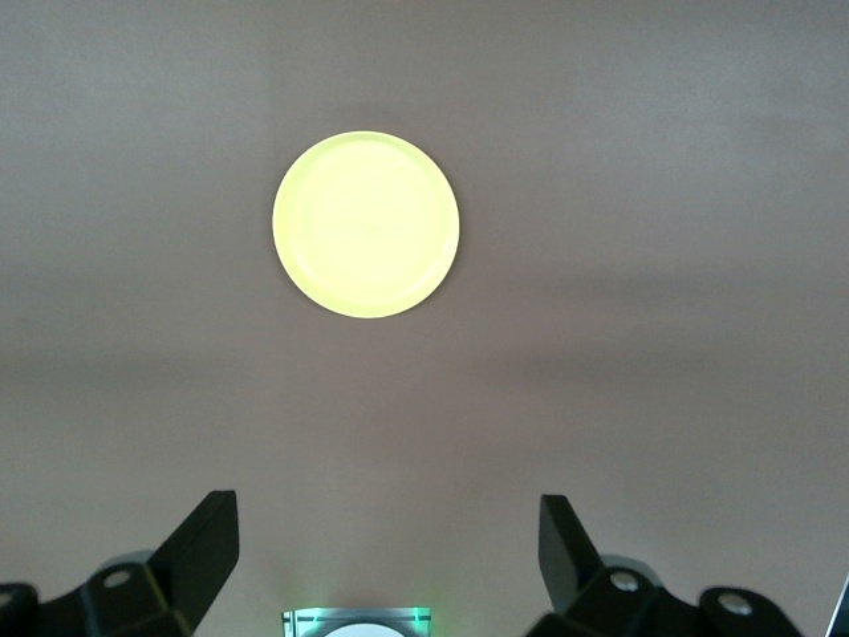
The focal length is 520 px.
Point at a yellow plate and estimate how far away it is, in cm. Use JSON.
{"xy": [366, 219], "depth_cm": 52.4}
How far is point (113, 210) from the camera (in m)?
0.509
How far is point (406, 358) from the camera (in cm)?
57.2
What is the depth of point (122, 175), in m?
0.501
